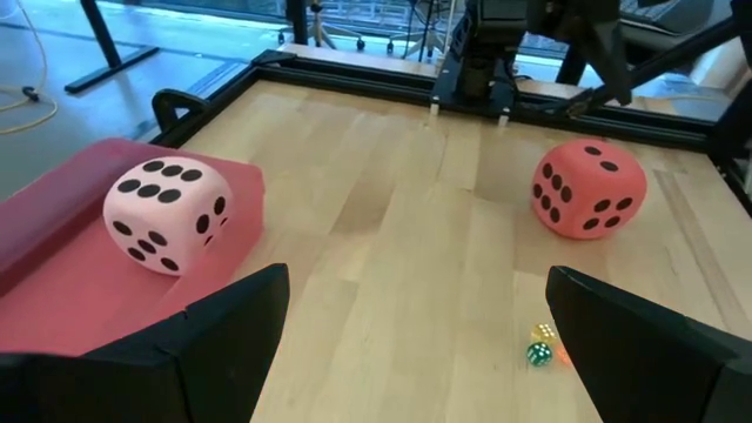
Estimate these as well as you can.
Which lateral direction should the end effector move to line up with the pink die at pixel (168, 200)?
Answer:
left
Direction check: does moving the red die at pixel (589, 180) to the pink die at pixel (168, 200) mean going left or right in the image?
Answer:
left
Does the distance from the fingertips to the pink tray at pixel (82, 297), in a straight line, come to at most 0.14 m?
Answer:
no
